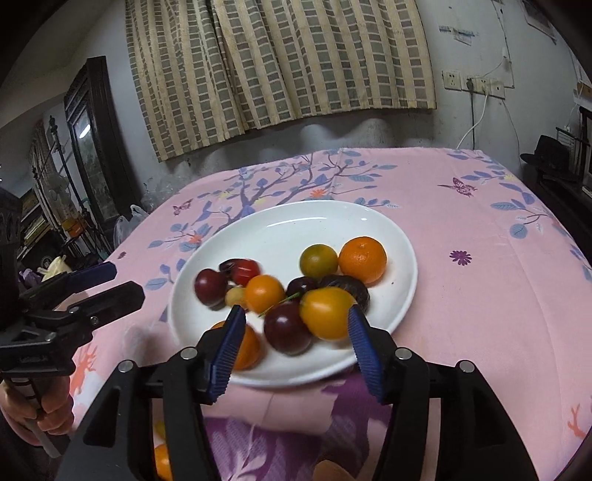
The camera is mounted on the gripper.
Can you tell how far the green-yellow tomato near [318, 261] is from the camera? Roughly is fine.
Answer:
21 cm
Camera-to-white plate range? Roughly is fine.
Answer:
30 cm
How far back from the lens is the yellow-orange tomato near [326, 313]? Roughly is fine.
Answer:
14 cm
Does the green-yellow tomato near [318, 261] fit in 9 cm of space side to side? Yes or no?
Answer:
yes
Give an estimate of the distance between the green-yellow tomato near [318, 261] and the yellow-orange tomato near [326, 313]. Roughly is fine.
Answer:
7 cm
